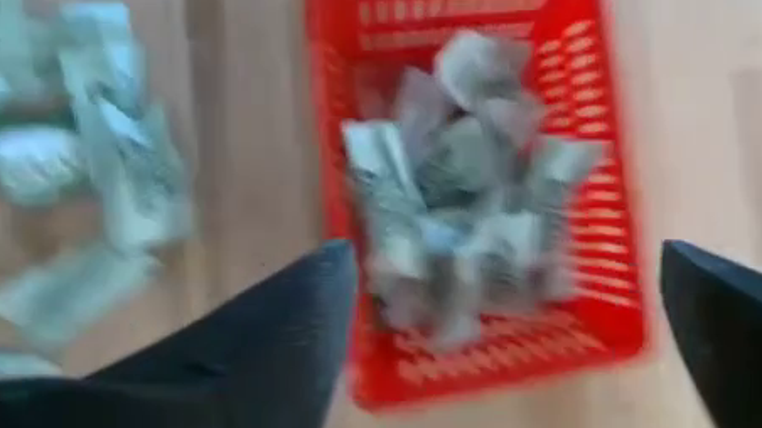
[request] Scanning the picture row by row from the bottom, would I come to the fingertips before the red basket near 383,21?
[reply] Yes.
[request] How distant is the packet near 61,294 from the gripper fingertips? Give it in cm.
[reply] 20.5 cm from the fingertips.
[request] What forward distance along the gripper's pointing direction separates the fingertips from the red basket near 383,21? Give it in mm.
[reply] Around 134 mm to go.
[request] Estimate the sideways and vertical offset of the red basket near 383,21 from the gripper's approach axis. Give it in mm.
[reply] The gripper should go 43 mm left and 33 mm up.
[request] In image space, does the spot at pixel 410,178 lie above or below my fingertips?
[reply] In the image, the spot at pixel 410,178 is above the fingertips.
